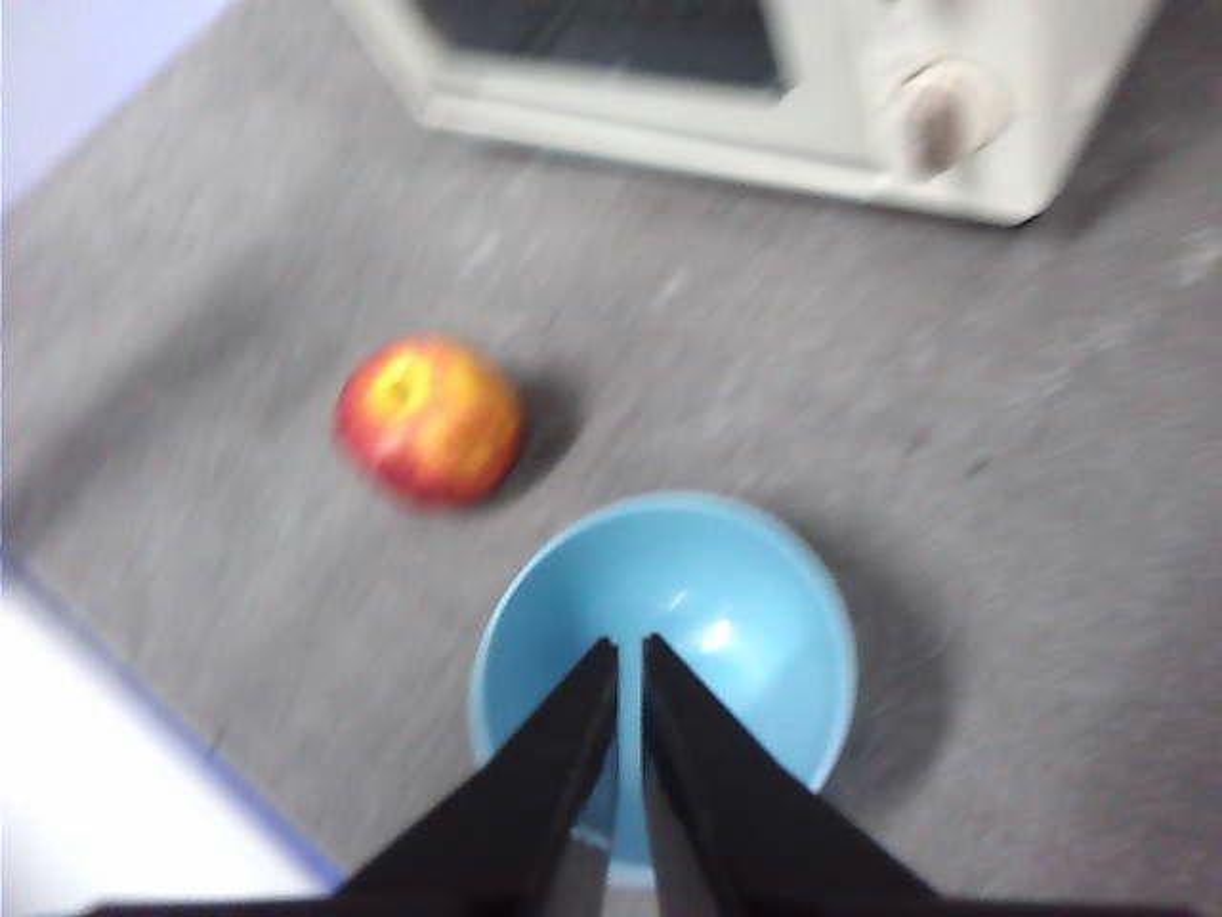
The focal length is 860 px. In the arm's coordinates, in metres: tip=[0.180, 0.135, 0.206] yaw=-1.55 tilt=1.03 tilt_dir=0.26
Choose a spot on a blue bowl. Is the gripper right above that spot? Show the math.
Blue bowl: at (736, 660)
Where the gripper would land: (839, 883)
Offset right in the picture ~ -0.025 m
Offset up in the picture ~ 0.073 m
Picture right, in the arm's axes = (cos(yaw), sin(yaw)) = (cos(-1.55), sin(-1.55)) = (0.021, -1.000)
Picture up, in the arm's axes = (-sin(yaw), cos(yaw)) = (1.000, 0.021)
Move = offset right * picture right + offset up * picture up = -0.025 * (0.021, -1.000) + 0.073 * (1.000, 0.021) = (0.072, 0.027) m
Goal = tip + move = (0.180, 0.135) + (0.072, 0.027) = (0.252, 0.162) m
Length of the move = sqrt(0.072**2 + 0.027**2) = 0.077 m
Lined up (within 0.02 m)? 0.077 >= 0.02, so no
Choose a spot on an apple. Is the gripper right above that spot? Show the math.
Apple: at (430, 419)
Where the gripper would land: (839, 883)
Offset right in the picture ~ -0.132 m
Offset up in the picture ~ 0.166 m
Picture right, in the arm's axes = (cos(yaw), sin(yaw)) = (cos(-1.55), sin(-1.55)) = (0.021, -1.000)
Picture up, in the arm's axes = (-sin(yaw), cos(yaw)) = (1.000, 0.021)
Move = offset right * picture right + offset up * picture up = -0.132 * (0.021, -1.000) + 0.166 * (1.000, 0.021) = (0.163, 0.135) m
Goal = tip + move = (0.180, 0.135) + (0.163, 0.135) = (0.343, 0.270) m
Length of the move = sqrt(0.163**2 + 0.135**2) = 0.212 m
Lined up (within 0.02 m)? 0.212 >= 0.02, so no
